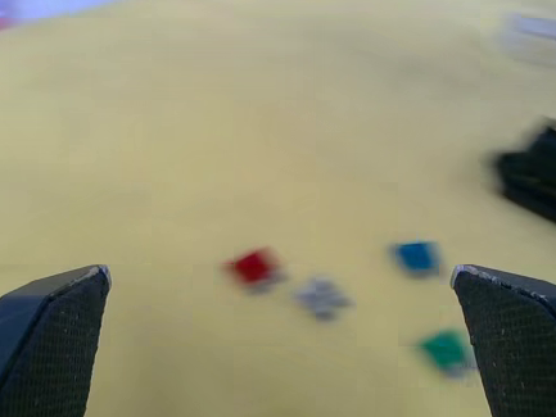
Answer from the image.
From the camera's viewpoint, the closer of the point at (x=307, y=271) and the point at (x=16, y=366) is the point at (x=16, y=366).
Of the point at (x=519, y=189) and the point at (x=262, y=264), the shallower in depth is the point at (x=262, y=264).
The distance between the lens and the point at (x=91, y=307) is 8.8 cm.
